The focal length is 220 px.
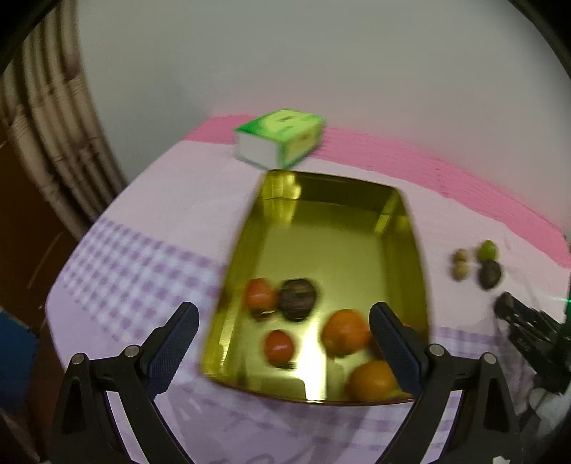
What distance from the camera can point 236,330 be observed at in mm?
188

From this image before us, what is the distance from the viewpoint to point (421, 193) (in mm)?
312

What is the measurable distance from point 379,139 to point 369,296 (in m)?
0.373

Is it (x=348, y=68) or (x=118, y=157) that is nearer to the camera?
(x=348, y=68)

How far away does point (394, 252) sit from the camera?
241mm

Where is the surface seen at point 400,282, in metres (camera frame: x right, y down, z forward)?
(0.128, 0.045, 0.216)

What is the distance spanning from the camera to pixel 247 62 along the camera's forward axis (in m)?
0.368

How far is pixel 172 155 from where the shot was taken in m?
0.382

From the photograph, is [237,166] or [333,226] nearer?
[333,226]

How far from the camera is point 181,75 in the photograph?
1.364 feet

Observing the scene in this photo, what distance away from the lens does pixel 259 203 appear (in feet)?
0.800

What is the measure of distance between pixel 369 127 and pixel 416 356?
0.475 metres

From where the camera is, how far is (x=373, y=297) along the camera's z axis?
0.680ft

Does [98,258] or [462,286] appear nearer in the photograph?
[462,286]

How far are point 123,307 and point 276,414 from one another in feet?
0.644

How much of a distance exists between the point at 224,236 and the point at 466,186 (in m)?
0.479

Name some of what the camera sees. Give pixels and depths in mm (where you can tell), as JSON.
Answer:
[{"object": "gold tin", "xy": [332, 228], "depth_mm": 261}, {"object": "dark fruit", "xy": [297, 299], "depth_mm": 185}, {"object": "green tissue box", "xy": [280, 137], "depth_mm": 289}, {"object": "ribbed pipe column", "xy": [54, 117]}]

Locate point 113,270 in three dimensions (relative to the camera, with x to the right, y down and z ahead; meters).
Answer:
(-0.222, 0.038, 0.222)
